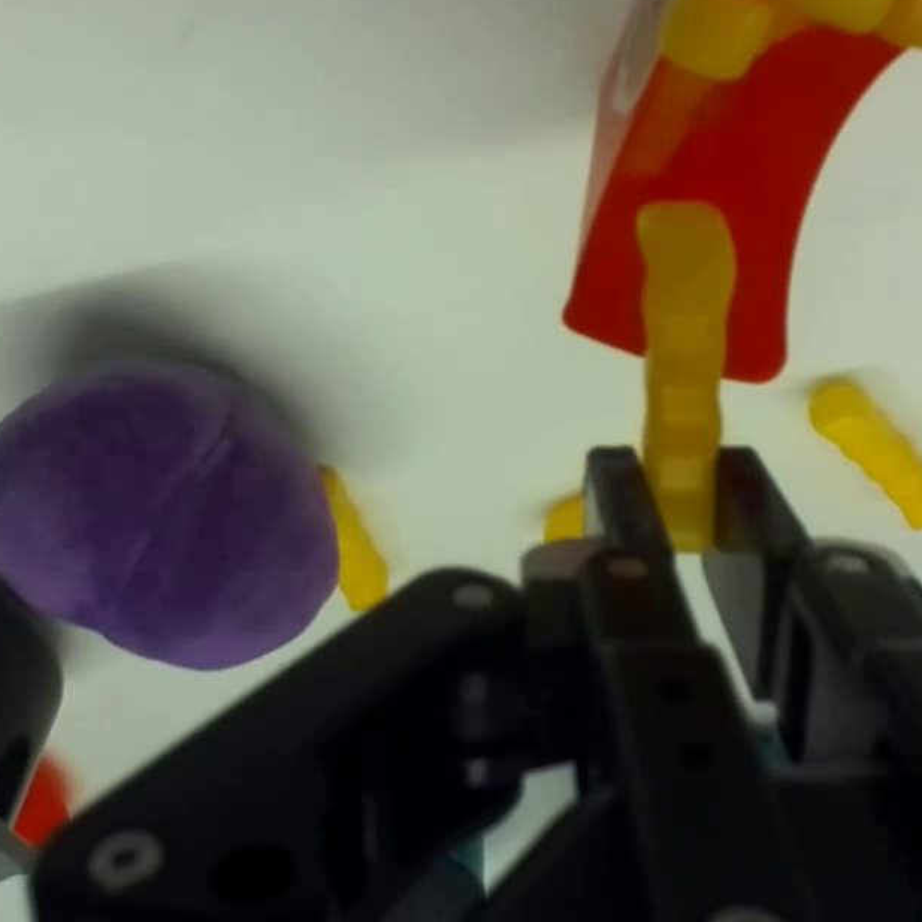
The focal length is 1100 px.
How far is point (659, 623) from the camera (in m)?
0.12
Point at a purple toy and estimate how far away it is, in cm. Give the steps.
Location: (148, 508)
Opposite edges: (105, 635), (223, 375)
Apparent size = √((223 - 105)² + (635 - 375)²) = 286 px
Physical size ≈ 6.5 cm
Distance = focal length · physical size / apparent size = 1100 · 6.5 / 286 = 25.0 cm
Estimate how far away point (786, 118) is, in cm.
17.3
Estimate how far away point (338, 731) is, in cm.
9.9
